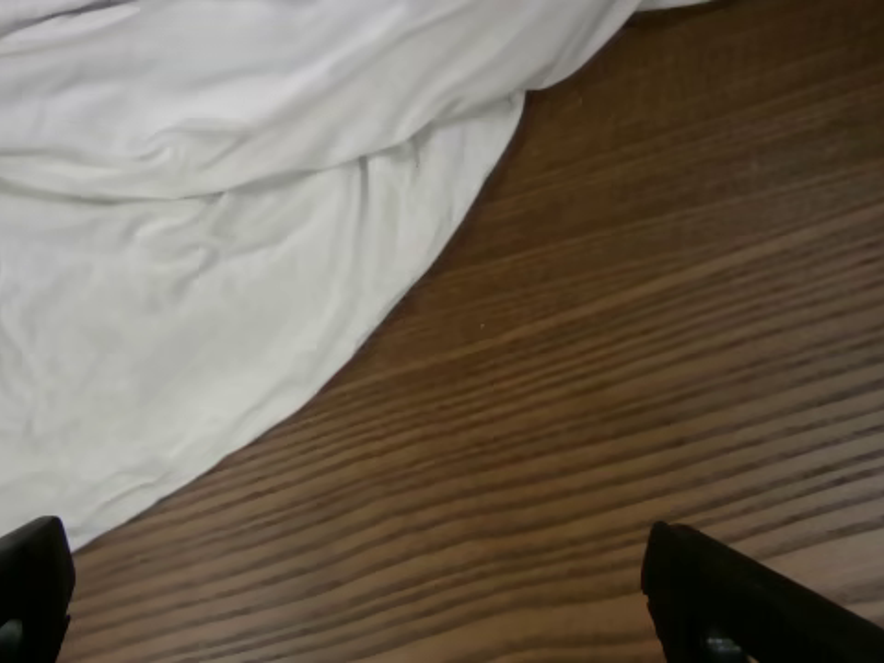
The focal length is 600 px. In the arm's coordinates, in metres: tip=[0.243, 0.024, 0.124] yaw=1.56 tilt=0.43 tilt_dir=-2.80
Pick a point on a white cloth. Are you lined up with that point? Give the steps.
White cloth: at (131, 194)
Where the gripper would land: (427, 413)
Gap right in the picture ~ -0.124 m
Gap up in the picture ~ 0.087 m
Picture right, in the arm's axes = (cos(yaw), sin(yaw)) = (cos(1.56), sin(1.56)) = (0.011, 1.000)
Picture up, in the arm's axes = (-sin(yaw), cos(yaw)) = (-1.000, 0.011)
Move = gap right * picture right + gap up * picture up = -0.124 * (0.011, 1.000) + 0.087 * (-1.000, 0.011) = (-0.088, -0.123) m
Goal = tip + move = (0.243, 0.024) + (-0.088, -0.123) = (0.155, -0.099) m
Distance to move = sqrt((-0.088)**2 + (-0.123)**2) = 0.151 m
Lined up (within 0.02 m)? 0.151 >= 0.02, so no
